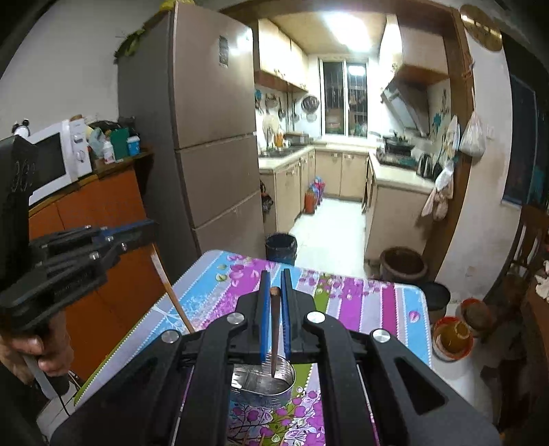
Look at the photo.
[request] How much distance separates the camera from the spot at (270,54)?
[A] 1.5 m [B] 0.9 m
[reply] [A] 1.5 m
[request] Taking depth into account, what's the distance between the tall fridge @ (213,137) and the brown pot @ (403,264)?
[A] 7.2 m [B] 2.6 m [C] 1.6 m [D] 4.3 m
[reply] [C] 1.6 m
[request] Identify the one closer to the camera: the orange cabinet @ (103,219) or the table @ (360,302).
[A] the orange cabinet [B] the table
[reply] [B] the table
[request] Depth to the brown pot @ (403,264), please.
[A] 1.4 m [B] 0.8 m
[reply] [A] 1.4 m
